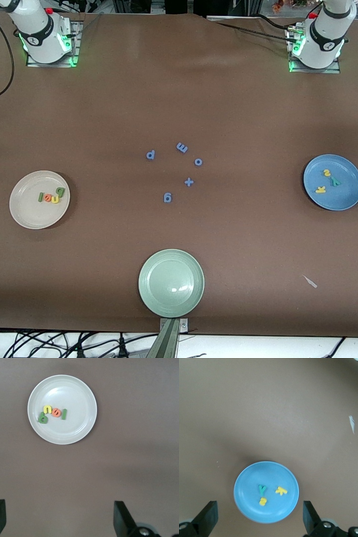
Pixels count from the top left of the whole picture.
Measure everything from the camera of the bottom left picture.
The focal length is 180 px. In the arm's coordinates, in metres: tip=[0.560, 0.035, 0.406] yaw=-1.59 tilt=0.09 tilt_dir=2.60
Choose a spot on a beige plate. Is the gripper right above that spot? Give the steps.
Beige plate: at (82, 394)
Spot straight below the gripper: (74, 432)
Error right in the picture ~ 0.024 m
Error up in the picture ~ 0.110 m
Picture right, in the arm's axes = (cos(yaw), sin(yaw)) = (cos(-1.59), sin(-1.59)) = (-0.019, -1.000)
Picture up, in the arm's axes = (-sin(yaw), cos(yaw)) = (1.000, -0.019)
Move = error right * picture right + error up * picture up = 0.024 * (-0.019, -1.000) + 0.110 * (1.000, -0.019) = (0.110, -0.026) m
New position = tip + move = (0.560, 0.035) + (0.110, -0.026) = (0.670, 0.009) m
Length of the move = sqrt(0.110**2 + (-0.026)**2) = 0.113 m
Lined up (within 0.02 m)? 0.113 >= 0.02, so no
